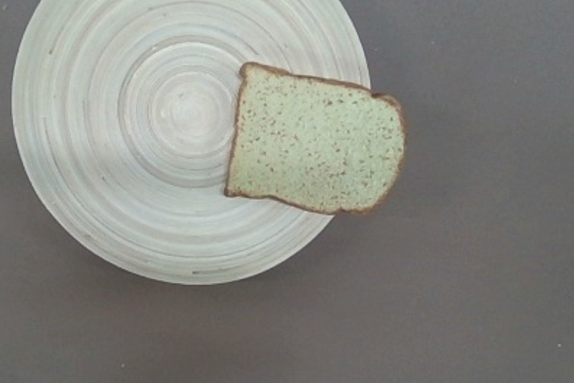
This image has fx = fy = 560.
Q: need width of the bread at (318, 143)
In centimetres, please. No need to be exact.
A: About 14 centimetres.
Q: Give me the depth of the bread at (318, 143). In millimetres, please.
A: About 465 millimetres.
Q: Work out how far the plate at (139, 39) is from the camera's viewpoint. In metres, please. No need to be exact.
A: About 0.47 metres.
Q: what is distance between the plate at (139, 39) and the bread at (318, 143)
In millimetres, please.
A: About 175 millimetres.
